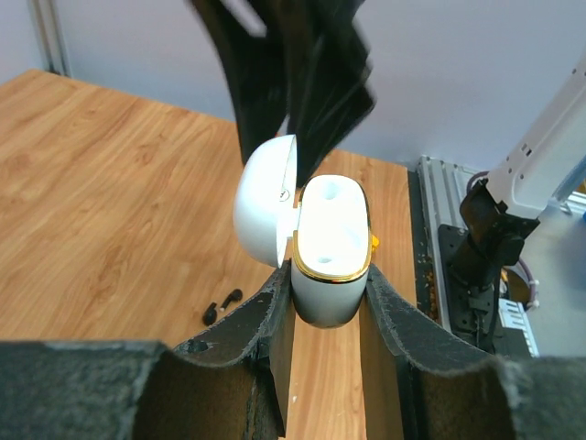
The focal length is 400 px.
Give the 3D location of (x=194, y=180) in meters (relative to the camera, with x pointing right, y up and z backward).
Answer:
(-0.145, 0.059, -0.609)

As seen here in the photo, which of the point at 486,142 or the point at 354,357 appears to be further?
the point at 486,142

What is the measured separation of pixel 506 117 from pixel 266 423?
78.6 cm

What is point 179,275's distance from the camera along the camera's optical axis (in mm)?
479

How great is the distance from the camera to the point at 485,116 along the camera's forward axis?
27.97 inches

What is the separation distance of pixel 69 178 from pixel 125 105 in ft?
0.69

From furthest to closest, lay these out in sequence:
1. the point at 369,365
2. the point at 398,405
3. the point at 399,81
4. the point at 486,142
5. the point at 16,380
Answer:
1. the point at 486,142
2. the point at 399,81
3. the point at 369,365
4. the point at 398,405
5. the point at 16,380

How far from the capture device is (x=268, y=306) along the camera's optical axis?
3.92 inches

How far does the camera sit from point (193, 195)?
0.58 m

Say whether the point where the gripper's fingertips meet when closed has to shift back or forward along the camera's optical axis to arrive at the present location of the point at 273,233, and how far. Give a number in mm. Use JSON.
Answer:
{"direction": "back", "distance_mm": 44}

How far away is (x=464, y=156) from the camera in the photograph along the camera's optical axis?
0.77 meters

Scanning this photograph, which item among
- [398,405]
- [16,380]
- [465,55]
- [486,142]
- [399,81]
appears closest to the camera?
[16,380]

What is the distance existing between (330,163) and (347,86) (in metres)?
0.46

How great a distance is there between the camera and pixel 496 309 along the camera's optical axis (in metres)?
0.51

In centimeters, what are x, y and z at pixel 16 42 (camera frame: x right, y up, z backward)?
(-45.9, 29.6, -70.8)

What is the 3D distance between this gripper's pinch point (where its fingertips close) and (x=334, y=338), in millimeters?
324

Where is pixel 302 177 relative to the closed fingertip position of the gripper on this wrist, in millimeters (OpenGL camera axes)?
(-7, 46, -108)

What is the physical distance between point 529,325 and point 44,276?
0.59 m

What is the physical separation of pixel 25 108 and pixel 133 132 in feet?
0.54

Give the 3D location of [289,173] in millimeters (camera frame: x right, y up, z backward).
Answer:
(-1, 14, -121)

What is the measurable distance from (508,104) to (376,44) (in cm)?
26.7

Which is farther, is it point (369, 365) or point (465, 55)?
point (465, 55)

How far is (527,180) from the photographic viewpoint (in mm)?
411

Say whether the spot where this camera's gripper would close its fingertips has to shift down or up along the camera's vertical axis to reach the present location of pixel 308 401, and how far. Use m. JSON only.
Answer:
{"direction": "down", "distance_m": 0.162}

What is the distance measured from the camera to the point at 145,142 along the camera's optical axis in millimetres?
656

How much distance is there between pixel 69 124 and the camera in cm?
65.5

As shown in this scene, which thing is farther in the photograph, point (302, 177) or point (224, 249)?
point (224, 249)
